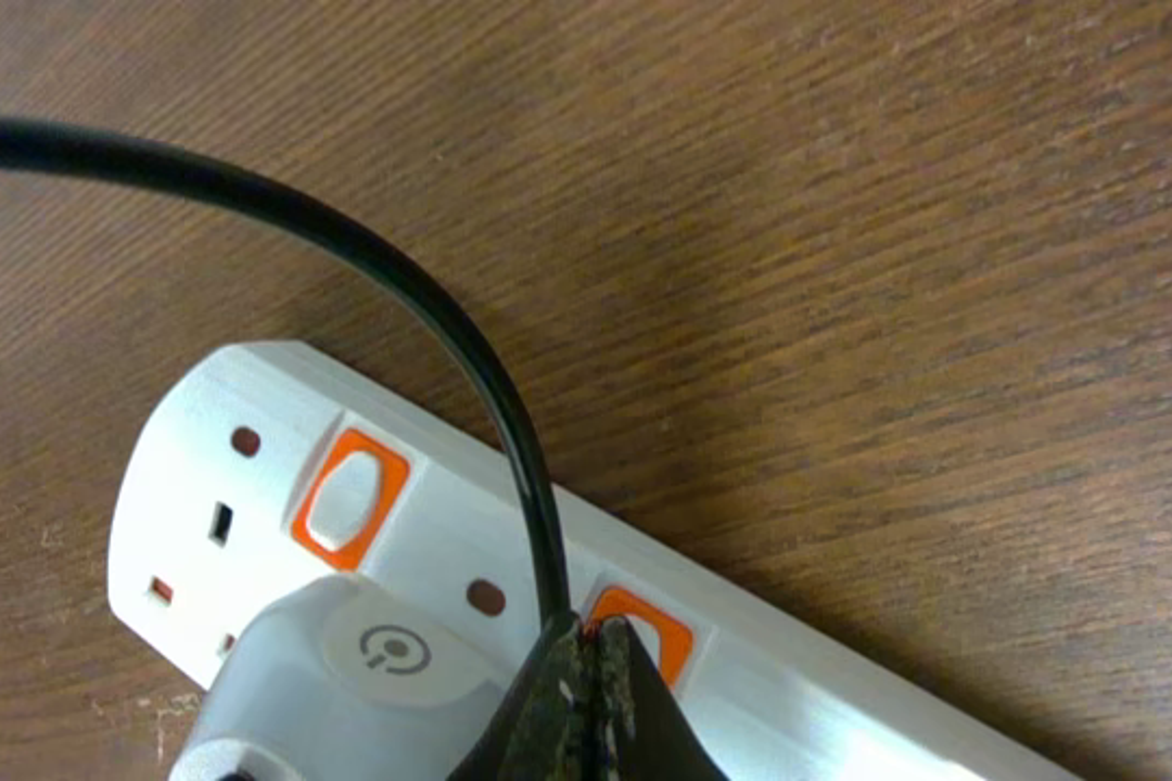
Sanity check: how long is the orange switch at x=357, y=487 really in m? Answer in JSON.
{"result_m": 0.022}
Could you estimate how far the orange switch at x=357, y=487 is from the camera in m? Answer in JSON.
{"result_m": 0.121}
